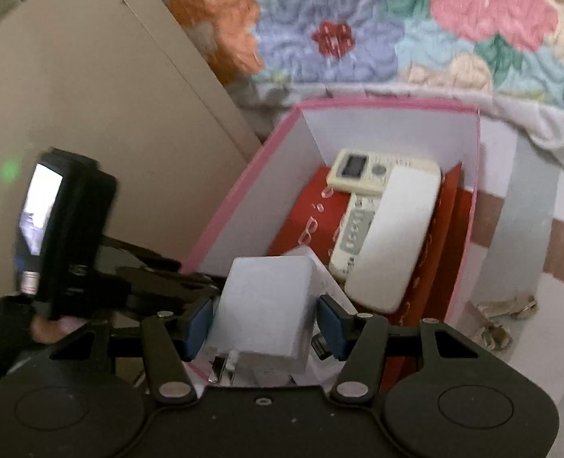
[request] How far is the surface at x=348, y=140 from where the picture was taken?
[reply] 331 millimetres
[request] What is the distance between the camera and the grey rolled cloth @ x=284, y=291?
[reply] no grey rolled cloth visible
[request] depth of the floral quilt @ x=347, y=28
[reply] 264 millimetres
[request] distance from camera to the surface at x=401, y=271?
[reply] 242 millimetres
